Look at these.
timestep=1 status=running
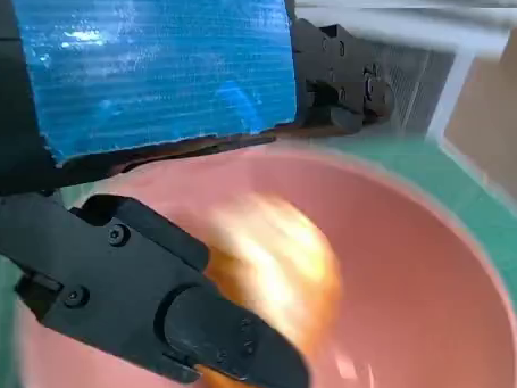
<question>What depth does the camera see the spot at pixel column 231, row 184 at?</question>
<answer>24.3 centimeters</answer>
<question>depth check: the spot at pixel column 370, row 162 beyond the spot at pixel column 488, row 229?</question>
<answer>Yes</answer>
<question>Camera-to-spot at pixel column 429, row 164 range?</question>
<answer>42.4 centimeters</answer>
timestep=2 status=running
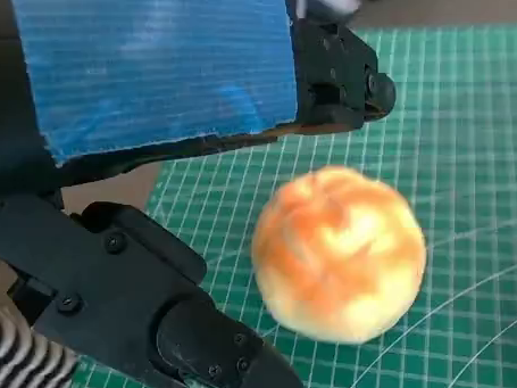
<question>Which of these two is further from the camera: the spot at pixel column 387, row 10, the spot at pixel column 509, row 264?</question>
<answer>The spot at pixel column 387, row 10</answer>
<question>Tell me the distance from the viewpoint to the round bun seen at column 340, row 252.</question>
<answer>17.1 centimeters</answer>
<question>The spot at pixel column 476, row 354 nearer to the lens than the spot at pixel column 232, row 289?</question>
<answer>Yes</answer>
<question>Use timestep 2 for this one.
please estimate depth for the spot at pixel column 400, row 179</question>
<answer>23.4 centimeters</answer>
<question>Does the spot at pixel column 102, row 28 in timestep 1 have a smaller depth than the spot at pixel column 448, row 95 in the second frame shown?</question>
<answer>Yes</answer>
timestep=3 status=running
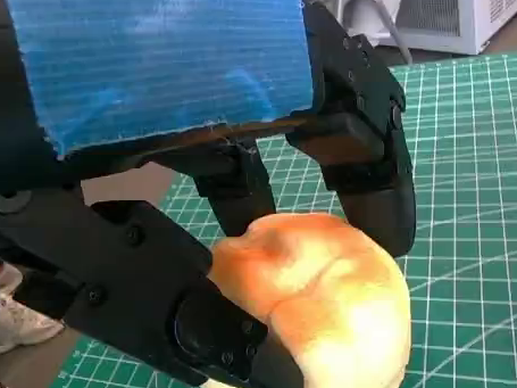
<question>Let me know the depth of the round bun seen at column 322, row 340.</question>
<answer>11.4 centimeters</answer>
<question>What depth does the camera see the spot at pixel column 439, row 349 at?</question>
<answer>15.1 centimeters</answer>
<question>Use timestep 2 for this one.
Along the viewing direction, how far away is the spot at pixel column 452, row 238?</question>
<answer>20.8 centimeters</answer>
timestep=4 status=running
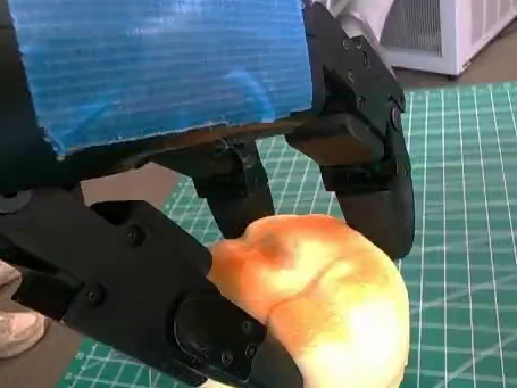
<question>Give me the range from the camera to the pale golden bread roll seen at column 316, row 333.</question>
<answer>11.4 centimeters</answer>
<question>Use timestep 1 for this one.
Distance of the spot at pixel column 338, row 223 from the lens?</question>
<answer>24.9 centimeters</answer>
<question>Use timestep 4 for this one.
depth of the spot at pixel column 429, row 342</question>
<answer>16.5 centimeters</answer>
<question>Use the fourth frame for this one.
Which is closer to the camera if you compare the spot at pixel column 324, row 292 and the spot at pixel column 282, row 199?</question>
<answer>The spot at pixel column 324, row 292</answer>
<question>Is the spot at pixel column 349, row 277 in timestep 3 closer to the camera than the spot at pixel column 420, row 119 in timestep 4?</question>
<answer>Yes</answer>
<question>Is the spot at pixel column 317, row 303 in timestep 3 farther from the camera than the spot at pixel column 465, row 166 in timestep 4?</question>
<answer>No</answer>
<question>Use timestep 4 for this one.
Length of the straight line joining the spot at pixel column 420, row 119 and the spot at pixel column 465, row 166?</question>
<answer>5.2 centimeters</answer>
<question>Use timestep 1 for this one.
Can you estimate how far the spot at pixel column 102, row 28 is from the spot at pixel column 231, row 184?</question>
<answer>18.4 centimeters</answer>
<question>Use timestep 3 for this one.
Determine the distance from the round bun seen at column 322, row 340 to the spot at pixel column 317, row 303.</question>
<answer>1.1 centimeters</answer>
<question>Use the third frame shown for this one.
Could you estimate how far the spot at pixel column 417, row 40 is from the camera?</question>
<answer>156.7 centimeters</answer>
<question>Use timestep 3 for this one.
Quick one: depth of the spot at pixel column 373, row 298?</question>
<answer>12.2 centimeters</answer>
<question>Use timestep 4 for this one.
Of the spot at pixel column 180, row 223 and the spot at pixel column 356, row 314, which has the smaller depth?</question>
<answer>The spot at pixel column 356, row 314</answer>
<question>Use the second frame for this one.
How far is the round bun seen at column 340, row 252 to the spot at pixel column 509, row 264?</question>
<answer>8.7 centimeters</answer>
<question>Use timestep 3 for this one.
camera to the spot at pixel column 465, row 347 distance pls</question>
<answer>14.8 centimeters</answer>
